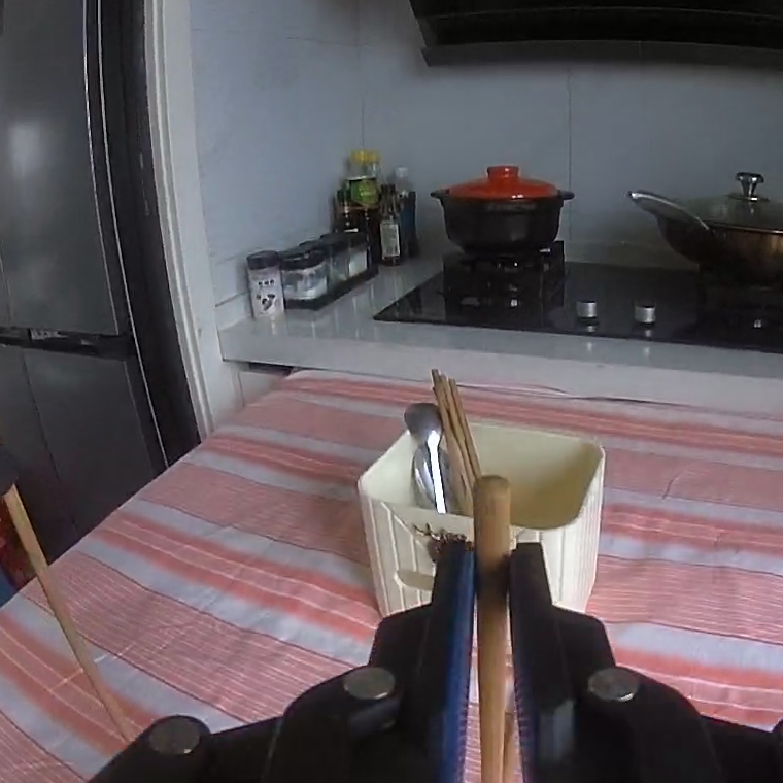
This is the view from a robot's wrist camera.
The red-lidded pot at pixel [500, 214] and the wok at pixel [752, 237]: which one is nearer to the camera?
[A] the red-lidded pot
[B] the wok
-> B
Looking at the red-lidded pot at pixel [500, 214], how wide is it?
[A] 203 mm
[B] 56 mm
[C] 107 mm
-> A
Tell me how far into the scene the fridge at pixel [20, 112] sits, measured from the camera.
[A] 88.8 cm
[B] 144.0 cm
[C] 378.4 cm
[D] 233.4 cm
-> A
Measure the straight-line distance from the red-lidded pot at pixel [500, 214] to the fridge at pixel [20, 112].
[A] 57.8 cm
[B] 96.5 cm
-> B
